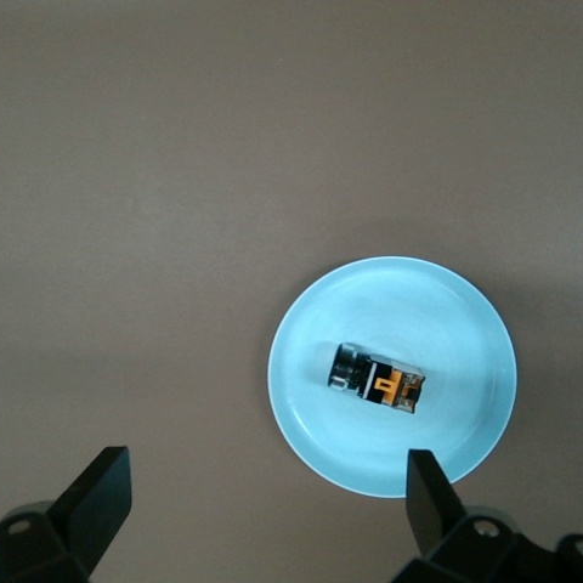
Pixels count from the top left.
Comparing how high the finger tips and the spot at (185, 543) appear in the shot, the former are higher.
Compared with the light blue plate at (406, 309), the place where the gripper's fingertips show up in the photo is lower.
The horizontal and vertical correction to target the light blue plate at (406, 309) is 9.4cm right and 3.5cm up.
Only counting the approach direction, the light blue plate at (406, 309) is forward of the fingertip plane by 20.5cm.
